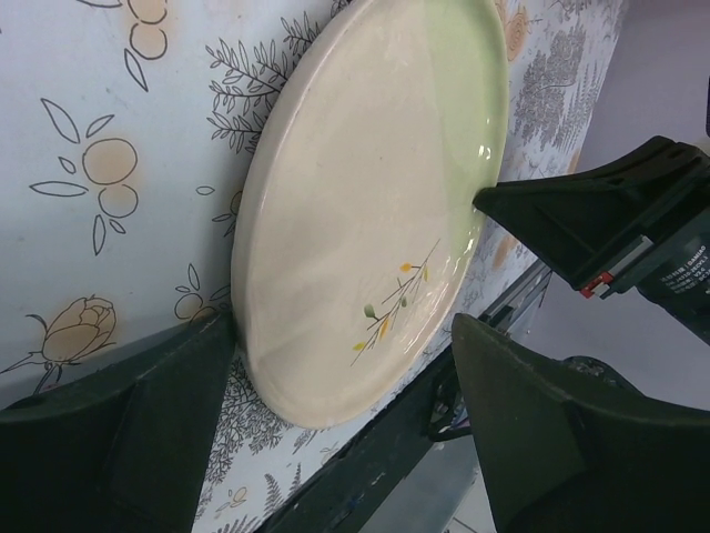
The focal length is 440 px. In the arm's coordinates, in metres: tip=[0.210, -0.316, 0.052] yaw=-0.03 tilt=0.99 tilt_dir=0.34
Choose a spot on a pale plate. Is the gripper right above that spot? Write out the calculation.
Pale plate: pixel (358, 228)
Going straight down, the gripper lands at: (283, 296)
Offset right in the picture ≈ 0.046 m
Offset up in the picture ≈ 0.010 m
Picture right, in the arm's axes = (cos(yaw), sin(yaw)) = (cos(-0.03), sin(-0.03)) = (1.000, -0.030)
Picture up, in the arm's axes = (-sin(yaw), cos(yaw)) = (0.030, 1.000)
Move = offset right * picture right + offset up * picture up = 0.046 * (1.000, -0.030) + 0.010 * (0.030, 1.000) = (0.046, 0.009) m
Goal = tip + move = (0.210, -0.316) + (0.046, 0.009) = (0.256, -0.307) m
Length of the move = sqrt(0.046^2 + 0.009^2) = 0.047 m
Lined up (within 0.02 m)? 0.047 >= 0.02, so no
